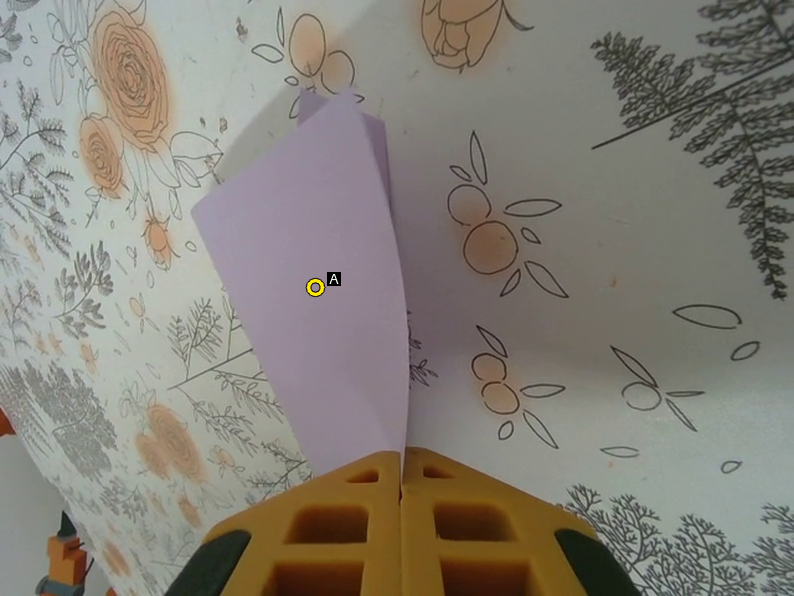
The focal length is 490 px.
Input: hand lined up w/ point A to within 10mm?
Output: no
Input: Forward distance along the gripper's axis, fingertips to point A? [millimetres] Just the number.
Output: 52
